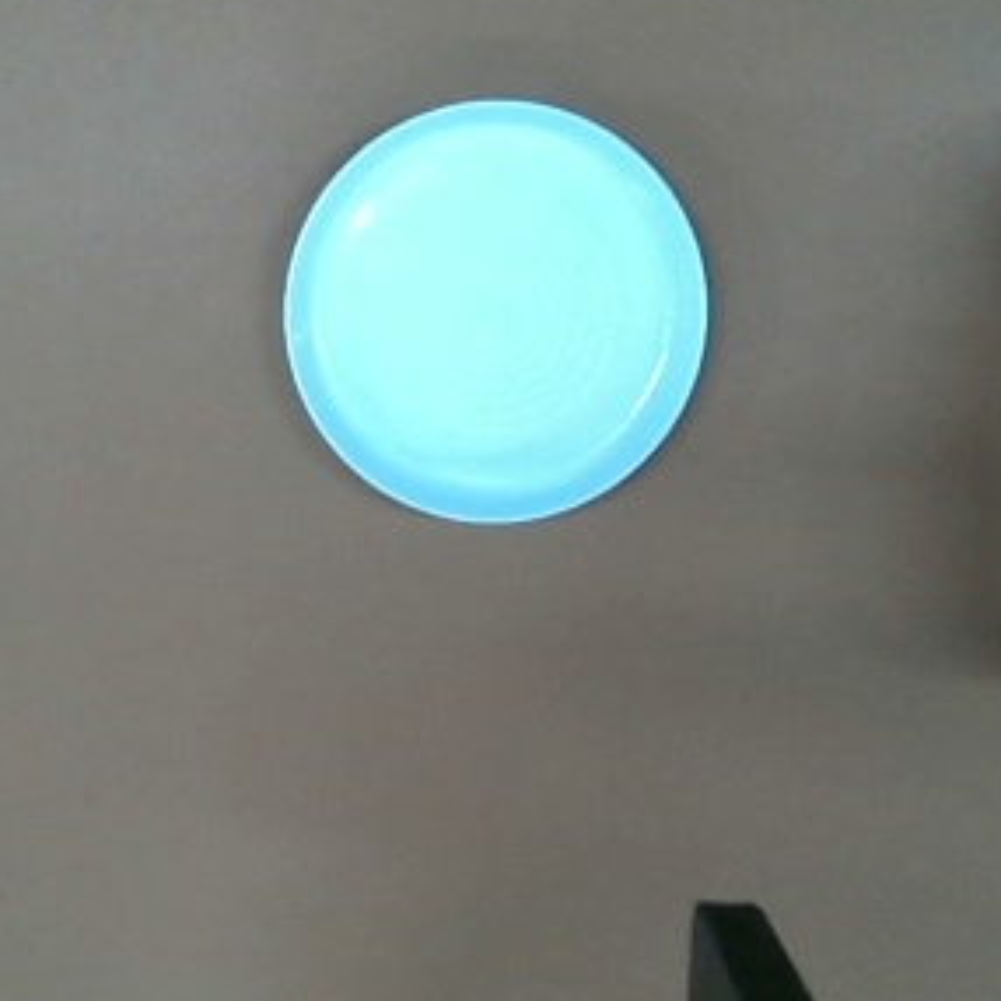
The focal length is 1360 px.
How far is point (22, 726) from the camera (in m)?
0.660
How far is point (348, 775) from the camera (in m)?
0.654
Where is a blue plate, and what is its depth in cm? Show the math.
Pixel: (498, 278)
Opposite edges: (285, 313), (705, 313)
Apparent size = 705 - 285 = 420 px
True size ≈ 18.6 cm
Distance from the camera = focal length · true size / apparent size = 1360 · 18.6 / 420 = 60.2 cm
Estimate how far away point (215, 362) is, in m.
0.627
